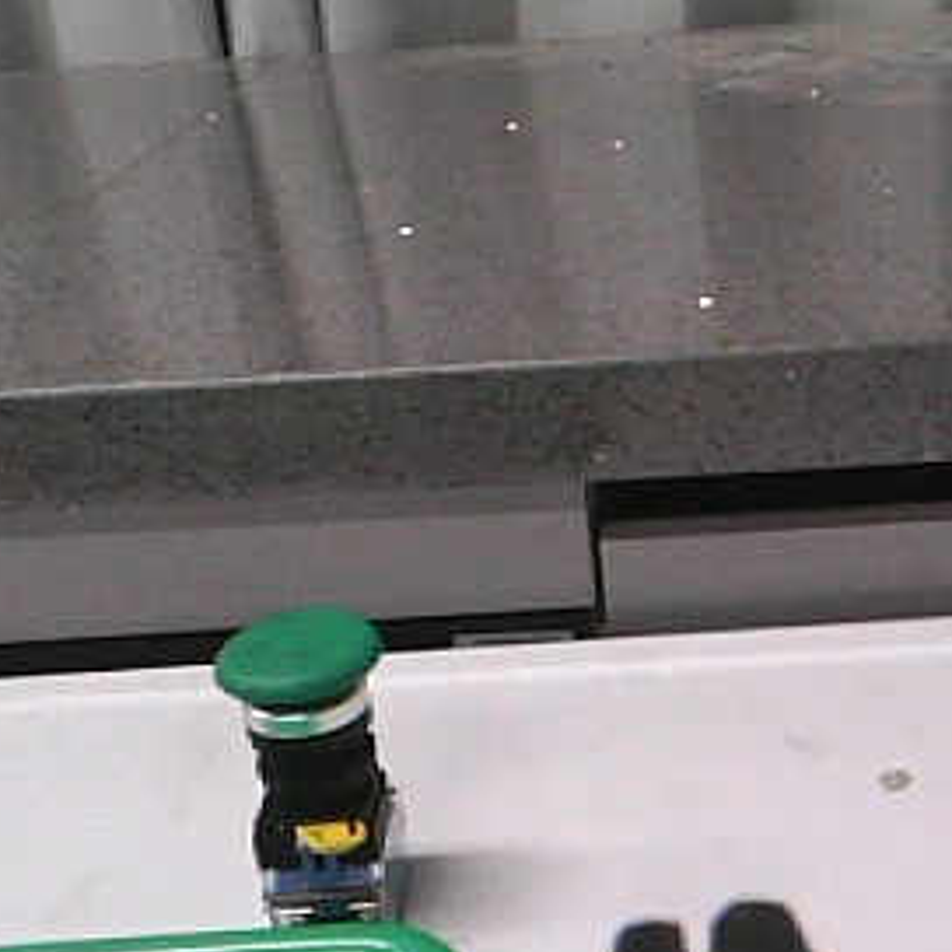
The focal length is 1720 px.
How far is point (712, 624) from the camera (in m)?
0.573
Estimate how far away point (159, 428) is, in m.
0.519
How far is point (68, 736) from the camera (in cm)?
52.9
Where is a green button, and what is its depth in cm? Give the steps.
Location: (306, 656)
Edges: (214, 671), (381, 647)
Size in the image = √((381 − 214)² + (671 − 647)²) = 169 px
Real size ≈ 3.8 cm
Distance from the camera = focal length × real size ÷ size in the image = 1720 × 3.8 ÷ 169 = 38.7 cm
